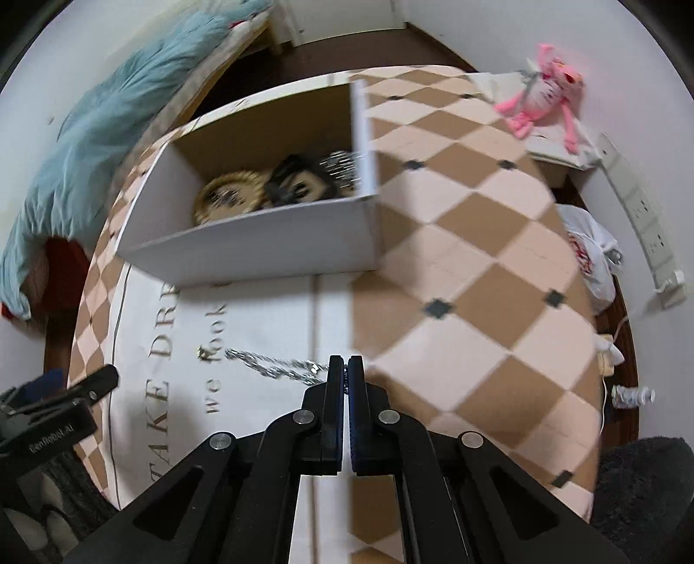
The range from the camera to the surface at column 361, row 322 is 0.161 meters.
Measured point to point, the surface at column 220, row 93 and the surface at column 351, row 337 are 2.057 meters apart.
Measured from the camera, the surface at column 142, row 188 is 0.156 meters away.
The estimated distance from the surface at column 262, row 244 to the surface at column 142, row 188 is 0.132 meters.
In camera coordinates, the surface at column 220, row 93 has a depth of 1.333 meters.
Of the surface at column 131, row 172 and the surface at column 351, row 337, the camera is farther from the surface at column 131, row 172.
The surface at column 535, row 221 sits 0.157 meters from the camera.
